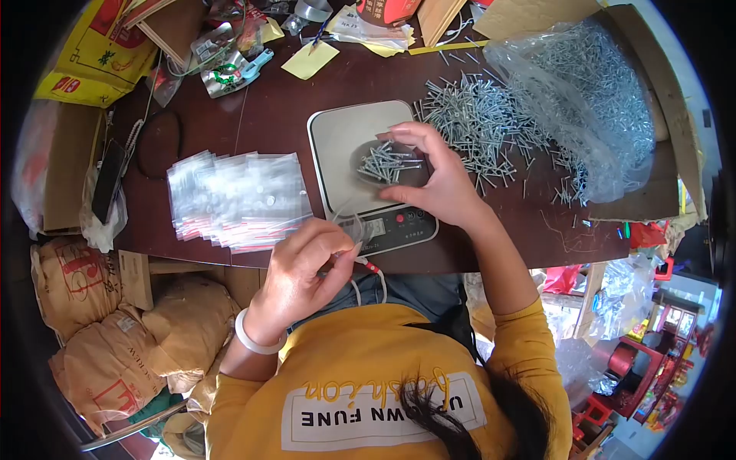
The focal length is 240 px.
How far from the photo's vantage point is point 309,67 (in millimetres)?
303

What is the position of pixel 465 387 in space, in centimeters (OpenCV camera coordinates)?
(10.1, 16.5, 18.8)

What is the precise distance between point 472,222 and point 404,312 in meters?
0.19

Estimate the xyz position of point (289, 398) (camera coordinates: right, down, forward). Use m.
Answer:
(-0.079, 0.170, 0.180)

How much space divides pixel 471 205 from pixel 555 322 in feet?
3.89

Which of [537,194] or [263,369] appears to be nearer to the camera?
[263,369]

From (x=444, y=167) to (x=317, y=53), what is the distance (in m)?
0.28

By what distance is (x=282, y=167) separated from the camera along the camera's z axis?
1.019ft

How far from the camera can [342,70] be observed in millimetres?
309

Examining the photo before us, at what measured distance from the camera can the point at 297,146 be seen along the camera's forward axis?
1.008ft

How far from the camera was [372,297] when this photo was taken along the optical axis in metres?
0.37

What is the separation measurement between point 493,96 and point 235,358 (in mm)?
571

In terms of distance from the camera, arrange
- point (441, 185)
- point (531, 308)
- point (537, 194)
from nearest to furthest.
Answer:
point (441, 185), point (531, 308), point (537, 194)

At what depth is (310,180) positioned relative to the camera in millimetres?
308

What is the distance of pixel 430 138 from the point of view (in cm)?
22.1

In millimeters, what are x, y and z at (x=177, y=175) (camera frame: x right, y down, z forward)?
(-306, -86, 280)

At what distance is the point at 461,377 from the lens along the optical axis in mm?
199

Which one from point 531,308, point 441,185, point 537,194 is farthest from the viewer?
point 537,194

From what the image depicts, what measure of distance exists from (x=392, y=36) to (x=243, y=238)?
0.41 metres

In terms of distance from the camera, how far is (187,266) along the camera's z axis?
0.62 m

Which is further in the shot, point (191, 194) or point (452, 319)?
point (452, 319)

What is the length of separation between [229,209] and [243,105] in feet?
0.55

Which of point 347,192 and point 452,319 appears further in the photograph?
point 452,319
